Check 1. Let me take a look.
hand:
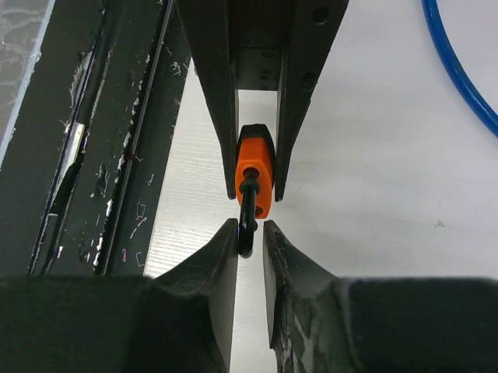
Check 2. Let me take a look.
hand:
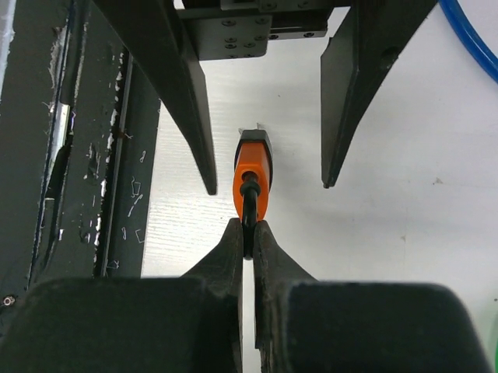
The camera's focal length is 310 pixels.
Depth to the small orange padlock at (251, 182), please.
15.3 centimetres.
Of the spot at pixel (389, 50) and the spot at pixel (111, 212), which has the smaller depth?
The spot at pixel (389, 50).
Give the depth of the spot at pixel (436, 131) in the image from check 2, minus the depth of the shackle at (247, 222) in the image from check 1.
13.3 centimetres.
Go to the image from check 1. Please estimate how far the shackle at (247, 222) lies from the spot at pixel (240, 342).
17.1 centimetres.
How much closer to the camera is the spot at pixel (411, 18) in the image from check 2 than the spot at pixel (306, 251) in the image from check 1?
17.8 centimetres.
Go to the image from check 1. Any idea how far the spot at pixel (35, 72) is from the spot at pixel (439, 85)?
42.1 centimetres.
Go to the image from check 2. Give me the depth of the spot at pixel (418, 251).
27.0 centimetres.
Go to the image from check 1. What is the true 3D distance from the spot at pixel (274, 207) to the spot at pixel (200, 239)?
7.5 centimetres.
